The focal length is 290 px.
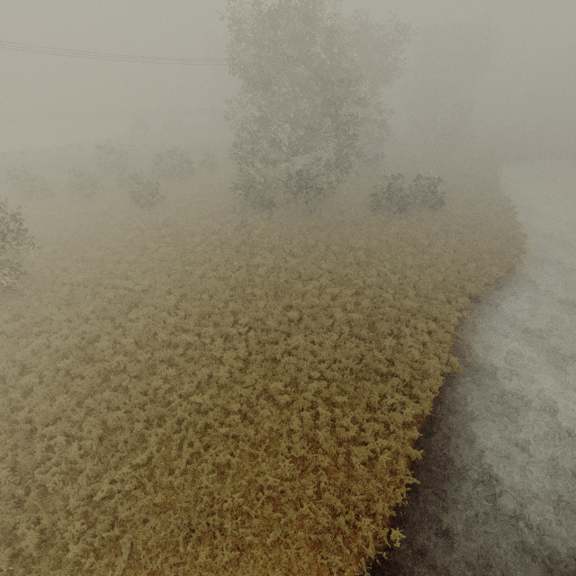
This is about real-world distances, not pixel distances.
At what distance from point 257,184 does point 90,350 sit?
16.9 metres

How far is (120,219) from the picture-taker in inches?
955

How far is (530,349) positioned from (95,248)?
27.6m

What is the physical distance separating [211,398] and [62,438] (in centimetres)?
516

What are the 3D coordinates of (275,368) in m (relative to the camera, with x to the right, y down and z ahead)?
(-0.57, 3.75, 13.41)

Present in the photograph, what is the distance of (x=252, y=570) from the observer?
25.5 feet

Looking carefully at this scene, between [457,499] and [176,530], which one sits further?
[457,499]

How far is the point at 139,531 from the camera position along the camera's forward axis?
28.5 feet

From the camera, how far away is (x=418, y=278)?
19078mm

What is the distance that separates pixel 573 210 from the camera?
107 ft

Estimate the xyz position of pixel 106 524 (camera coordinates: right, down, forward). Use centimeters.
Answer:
(-538, 701, 855)

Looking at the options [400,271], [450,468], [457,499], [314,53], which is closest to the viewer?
[457,499]

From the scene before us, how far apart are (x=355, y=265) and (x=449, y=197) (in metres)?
18.7

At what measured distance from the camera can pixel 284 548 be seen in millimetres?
8516

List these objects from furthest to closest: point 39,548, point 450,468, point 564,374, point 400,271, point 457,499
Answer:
point 400,271
point 564,374
point 450,468
point 457,499
point 39,548

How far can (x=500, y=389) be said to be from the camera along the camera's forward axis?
1330 centimetres

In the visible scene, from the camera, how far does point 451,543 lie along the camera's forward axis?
8.85m

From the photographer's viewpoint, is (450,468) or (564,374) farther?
(564,374)

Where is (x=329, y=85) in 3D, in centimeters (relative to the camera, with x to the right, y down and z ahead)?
(316, -1534, 2177)

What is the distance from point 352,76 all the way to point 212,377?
2345cm

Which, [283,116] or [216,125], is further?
[216,125]
